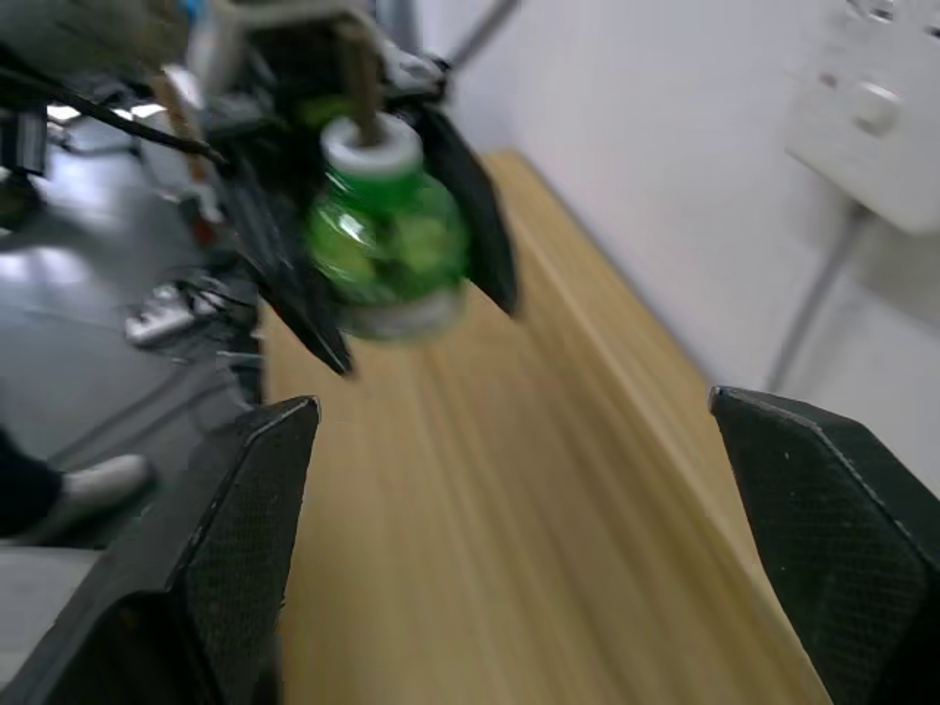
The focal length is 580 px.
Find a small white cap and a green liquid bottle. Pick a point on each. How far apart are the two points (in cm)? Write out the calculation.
Small white cap: pixel (400, 153), depth ≈ 14.3 cm
Green liquid bottle: pixel (387, 234), depth ≈ 15.0 cm
Gap in the image plane ≈ 1.9 cm
Depth gap = 15.0 − 14.3 = 0.7 cm
Straight-line distance = √(gap in the image plane² + depth gap²) = √(1.9² + 0.7²) = 2.0 cm
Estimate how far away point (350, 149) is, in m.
0.142
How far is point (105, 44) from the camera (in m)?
0.245
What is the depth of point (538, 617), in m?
0.312
